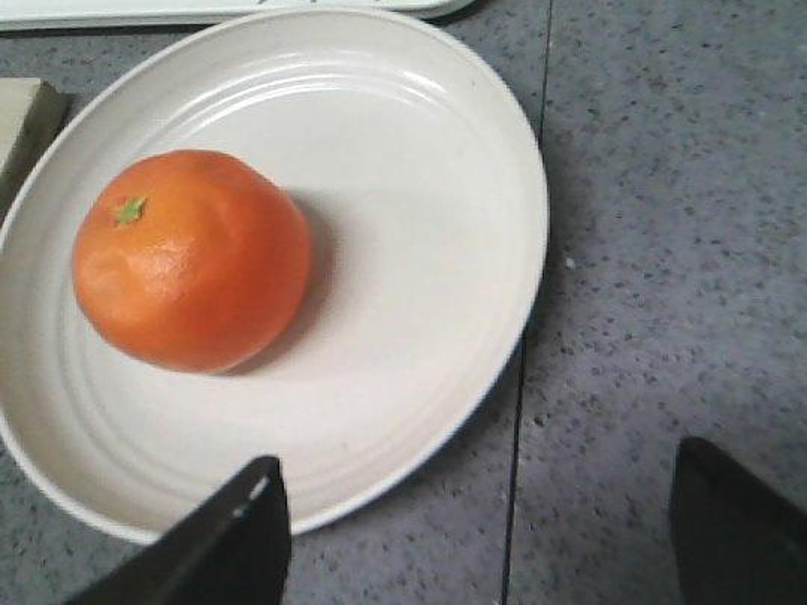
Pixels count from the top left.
Q1. Which ways, and how much each, should the gripper shift so its fingertips land on the plate seen at (405,227)? In cm, please. No need to be exact.
A1. 3 centimetres to the left, 0 centimetres up, 16 centimetres forward

Q2. Lateral offset, tool tip to the orange seen at (189,259)? In cm, please. No need to be exact.
A2. 8 centimetres to the left

Q3. In the approach direction, what's the distance between the fingertips and the orange seen at (189,259)? In cm, please. No need to be exact.
A3. Around 10 centimetres

